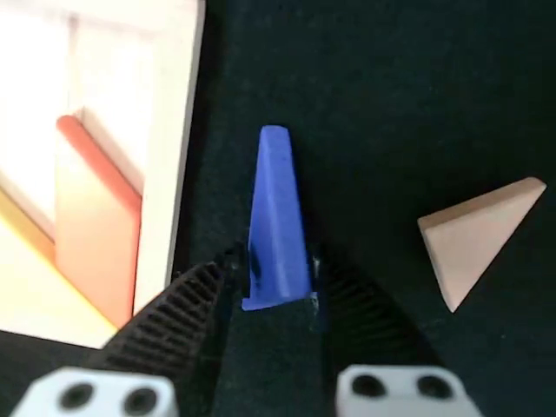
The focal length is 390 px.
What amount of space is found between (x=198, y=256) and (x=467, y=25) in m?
0.104

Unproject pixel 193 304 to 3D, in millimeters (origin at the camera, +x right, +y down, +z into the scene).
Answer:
(-20, 26, 99)

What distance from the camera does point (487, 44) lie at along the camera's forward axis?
104 millimetres

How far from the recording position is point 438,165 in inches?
4.61

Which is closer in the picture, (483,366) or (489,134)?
(489,134)

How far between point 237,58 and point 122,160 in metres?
0.045

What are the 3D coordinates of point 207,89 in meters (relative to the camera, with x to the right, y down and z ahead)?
(-0.018, -0.031, 0.110)

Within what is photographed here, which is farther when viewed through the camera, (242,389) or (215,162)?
(242,389)

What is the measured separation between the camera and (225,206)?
0.410 feet

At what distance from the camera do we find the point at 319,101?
111 millimetres

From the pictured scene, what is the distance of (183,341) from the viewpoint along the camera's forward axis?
0.088 m

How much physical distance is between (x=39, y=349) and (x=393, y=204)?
14.3cm

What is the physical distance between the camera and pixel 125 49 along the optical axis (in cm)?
10.4

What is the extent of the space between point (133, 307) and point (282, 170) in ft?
0.235

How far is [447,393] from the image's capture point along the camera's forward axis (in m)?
0.073

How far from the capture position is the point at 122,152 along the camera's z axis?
0.382 feet

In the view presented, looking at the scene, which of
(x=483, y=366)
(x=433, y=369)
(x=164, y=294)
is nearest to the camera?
(x=433, y=369)
